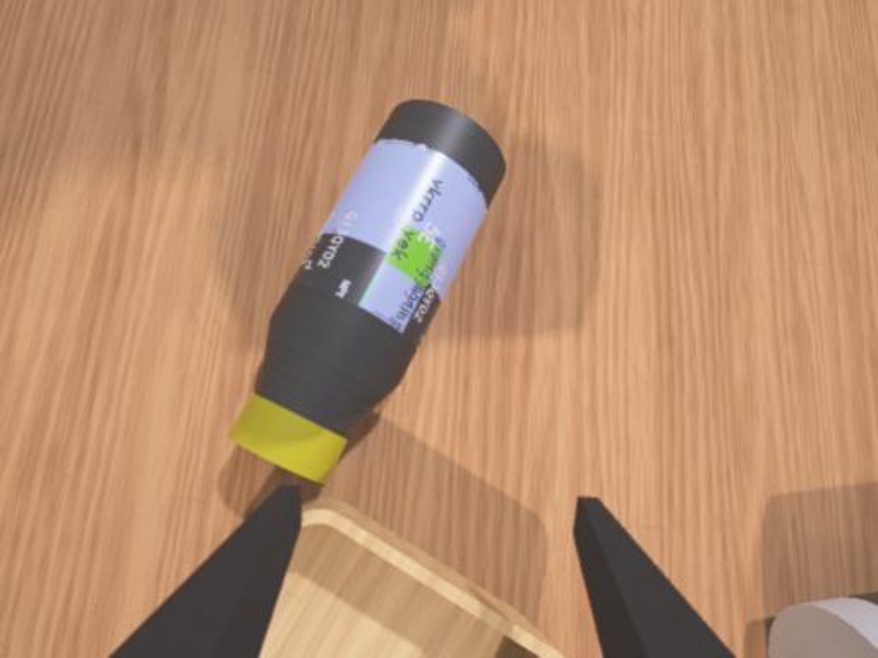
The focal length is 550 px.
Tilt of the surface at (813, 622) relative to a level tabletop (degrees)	90
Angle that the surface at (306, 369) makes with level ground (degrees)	22
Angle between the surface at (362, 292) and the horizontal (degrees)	2
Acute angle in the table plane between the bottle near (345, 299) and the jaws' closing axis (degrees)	66
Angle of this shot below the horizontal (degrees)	75
